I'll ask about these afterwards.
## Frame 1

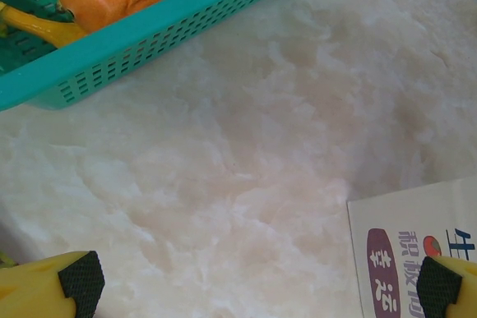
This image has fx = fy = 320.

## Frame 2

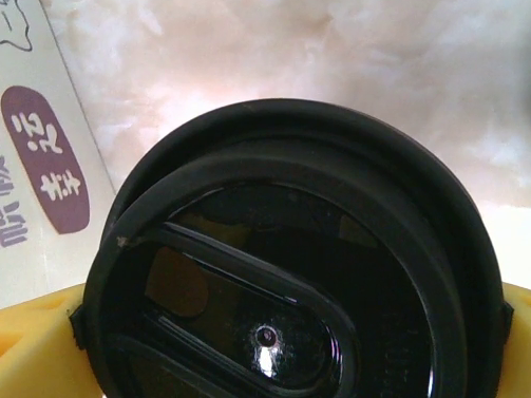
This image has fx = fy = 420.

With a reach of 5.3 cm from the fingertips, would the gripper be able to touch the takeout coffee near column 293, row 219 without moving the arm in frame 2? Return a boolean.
true

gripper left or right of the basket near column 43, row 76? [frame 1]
right

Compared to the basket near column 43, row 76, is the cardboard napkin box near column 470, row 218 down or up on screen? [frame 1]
down

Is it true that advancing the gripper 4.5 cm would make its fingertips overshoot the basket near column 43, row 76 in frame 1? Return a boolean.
false

